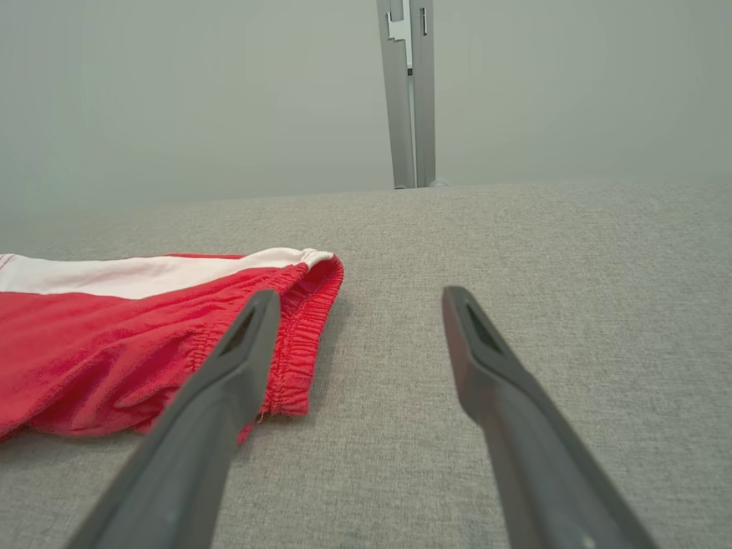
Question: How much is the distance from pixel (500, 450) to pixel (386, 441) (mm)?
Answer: approximately 126 mm

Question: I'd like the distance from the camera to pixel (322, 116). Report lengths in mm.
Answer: approximately 680 mm

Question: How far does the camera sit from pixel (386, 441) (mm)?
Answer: approximately 191 mm

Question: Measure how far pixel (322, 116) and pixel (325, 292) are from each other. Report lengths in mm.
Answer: approximately 524 mm

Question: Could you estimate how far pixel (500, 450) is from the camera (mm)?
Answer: approximately 75 mm

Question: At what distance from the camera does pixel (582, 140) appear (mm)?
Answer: approximately 654 mm

